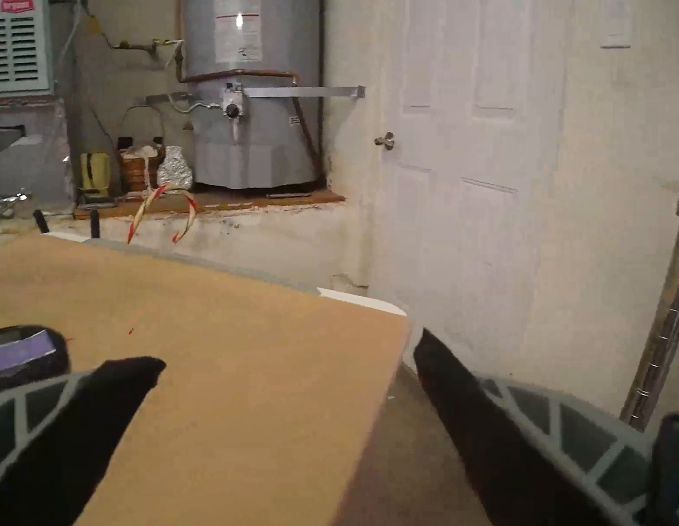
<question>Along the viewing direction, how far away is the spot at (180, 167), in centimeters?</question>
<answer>Estimated at 182 cm.</answer>
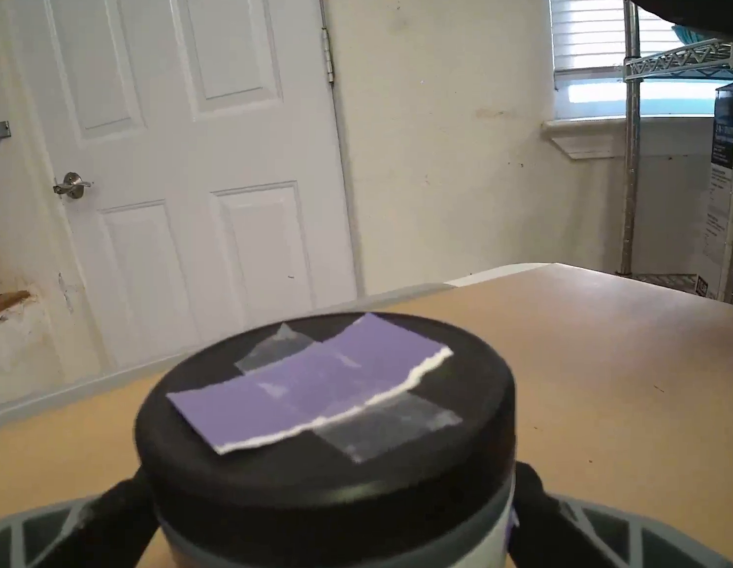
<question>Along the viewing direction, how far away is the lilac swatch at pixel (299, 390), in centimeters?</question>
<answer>Estimated at 8 cm.</answer>
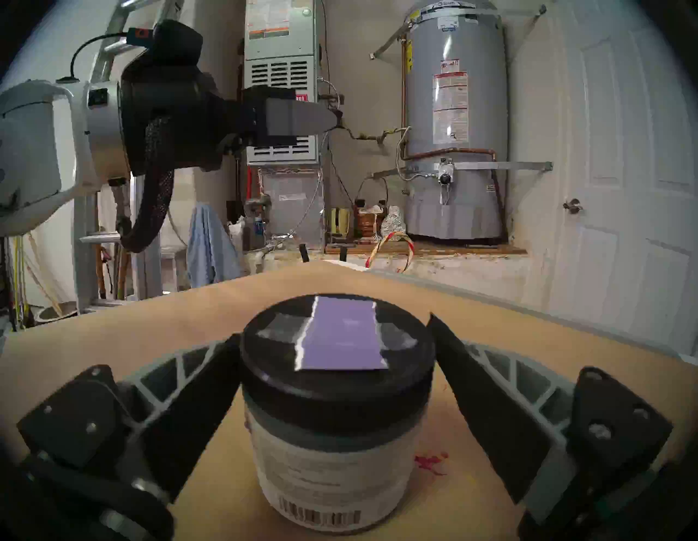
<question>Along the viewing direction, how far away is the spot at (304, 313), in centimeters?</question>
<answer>Estimated at 10 cm.</answer>
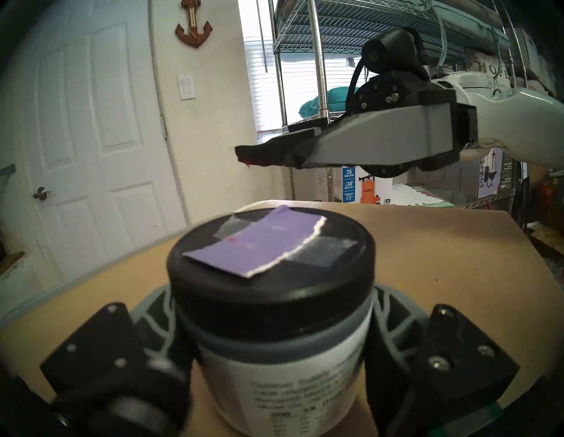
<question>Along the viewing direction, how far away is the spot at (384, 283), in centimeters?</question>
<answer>Estimated at 18 cm.</answer>
